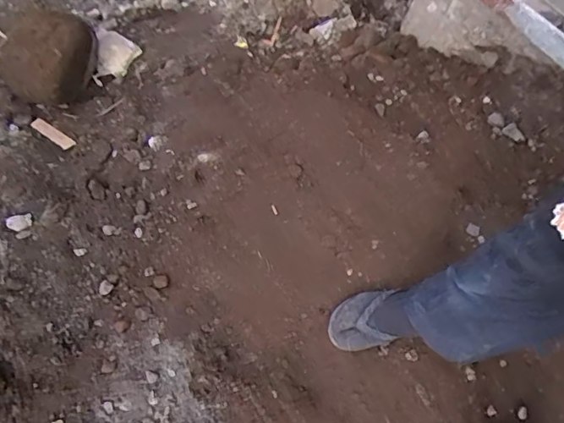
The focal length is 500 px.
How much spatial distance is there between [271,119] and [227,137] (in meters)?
0.122

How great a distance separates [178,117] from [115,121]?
0.155 m

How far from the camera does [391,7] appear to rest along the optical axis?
67.94 inches

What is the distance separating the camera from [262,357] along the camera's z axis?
2.958 feet

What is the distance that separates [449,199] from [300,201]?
1.093ft

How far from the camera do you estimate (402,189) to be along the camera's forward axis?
1.106m

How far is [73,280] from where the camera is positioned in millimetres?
960

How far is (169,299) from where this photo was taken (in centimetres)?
95.8

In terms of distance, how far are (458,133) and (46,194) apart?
0.951m

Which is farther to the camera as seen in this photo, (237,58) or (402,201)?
(237,58)

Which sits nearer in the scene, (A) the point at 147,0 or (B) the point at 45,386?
(B) the point at 45,386

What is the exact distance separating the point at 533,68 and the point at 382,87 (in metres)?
0.357

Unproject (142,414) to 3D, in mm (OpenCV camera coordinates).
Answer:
(-236, 342, 847)

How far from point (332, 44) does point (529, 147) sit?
595mm

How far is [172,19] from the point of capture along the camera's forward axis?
1.398 m

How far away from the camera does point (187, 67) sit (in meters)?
1.272

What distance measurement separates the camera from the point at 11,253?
3.156 ft

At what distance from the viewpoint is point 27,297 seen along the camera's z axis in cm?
91.8

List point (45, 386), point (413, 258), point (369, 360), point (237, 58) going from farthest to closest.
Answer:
point (237, 58) > point (413, 258) > point (369, 360) > point (45, 386)

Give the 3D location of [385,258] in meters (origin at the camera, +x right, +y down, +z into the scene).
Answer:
(0.207, 0.094, 1.004)

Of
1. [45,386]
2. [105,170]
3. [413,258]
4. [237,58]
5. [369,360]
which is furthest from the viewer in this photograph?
[237,58]

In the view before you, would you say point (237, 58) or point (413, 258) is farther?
point (237, 58)

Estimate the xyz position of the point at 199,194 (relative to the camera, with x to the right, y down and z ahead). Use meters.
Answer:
(-0.177, -0.037, 1.081)
